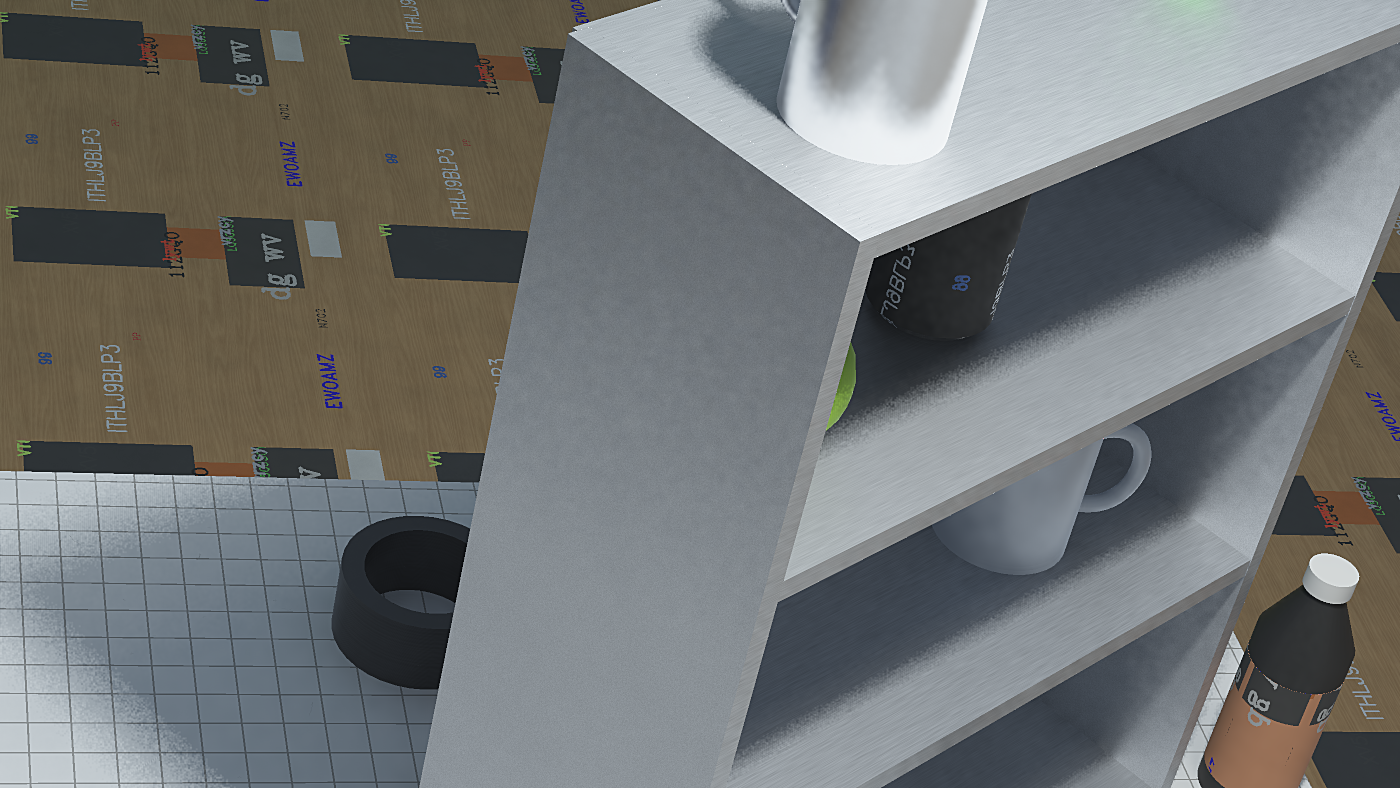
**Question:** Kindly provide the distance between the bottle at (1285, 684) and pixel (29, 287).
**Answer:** about 5.5 feet

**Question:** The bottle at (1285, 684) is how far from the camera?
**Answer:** about 5.9 feet

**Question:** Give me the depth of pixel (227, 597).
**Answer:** about 6.0 feet

